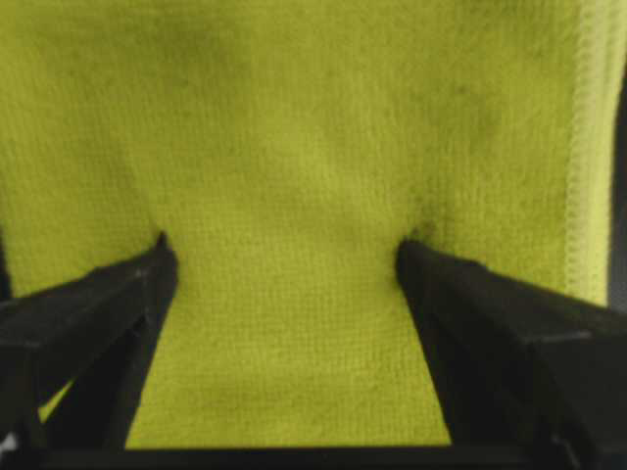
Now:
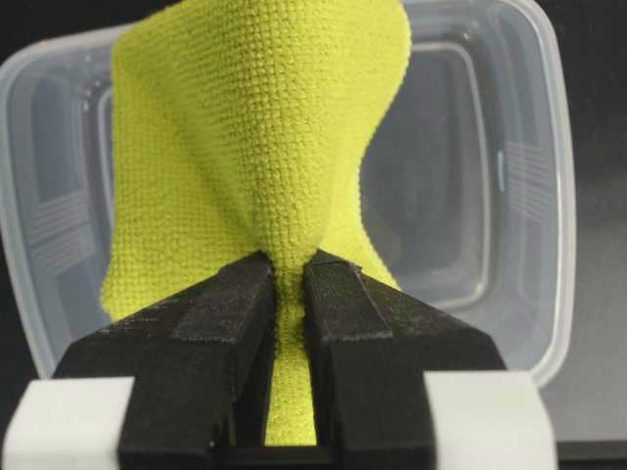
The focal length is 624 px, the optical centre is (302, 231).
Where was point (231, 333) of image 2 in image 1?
on the gripper
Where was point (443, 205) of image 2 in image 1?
out of view
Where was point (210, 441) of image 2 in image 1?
on the gripper
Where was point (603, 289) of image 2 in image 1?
out of view
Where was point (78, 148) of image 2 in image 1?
out of view
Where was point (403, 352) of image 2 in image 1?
on the gripper
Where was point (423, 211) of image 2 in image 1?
out of view
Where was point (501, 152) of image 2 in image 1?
out of view
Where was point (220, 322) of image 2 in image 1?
on the gripper
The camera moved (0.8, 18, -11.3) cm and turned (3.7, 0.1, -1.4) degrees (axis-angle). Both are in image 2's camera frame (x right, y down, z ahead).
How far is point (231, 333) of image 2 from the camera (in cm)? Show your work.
In image 1: it moves with the camera, so can't triangulate
Estimated depth ≈ 10.0 cm
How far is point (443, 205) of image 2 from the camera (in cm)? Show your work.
In image 1: out of view, so can't triangulate
Estimated depth ≈ 29.3 cm
